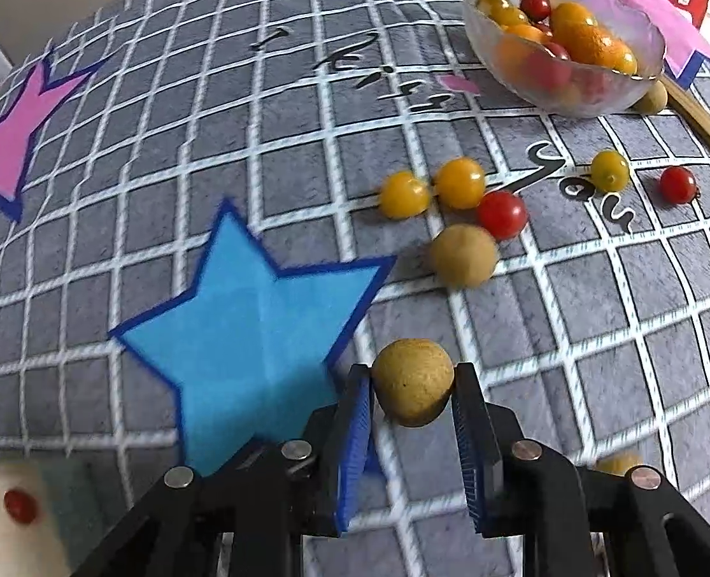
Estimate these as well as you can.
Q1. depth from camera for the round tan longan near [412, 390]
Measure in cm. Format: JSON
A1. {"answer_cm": 10.7}

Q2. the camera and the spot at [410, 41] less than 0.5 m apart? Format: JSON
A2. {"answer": true}

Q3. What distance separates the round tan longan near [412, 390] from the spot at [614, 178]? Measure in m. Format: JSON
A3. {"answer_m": 0.141}

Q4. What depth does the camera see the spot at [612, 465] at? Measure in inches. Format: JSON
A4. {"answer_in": 4.3}

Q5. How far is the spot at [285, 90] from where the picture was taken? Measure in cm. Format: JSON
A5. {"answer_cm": 19.9}

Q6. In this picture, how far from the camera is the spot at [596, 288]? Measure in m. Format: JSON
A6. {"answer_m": 0.148}

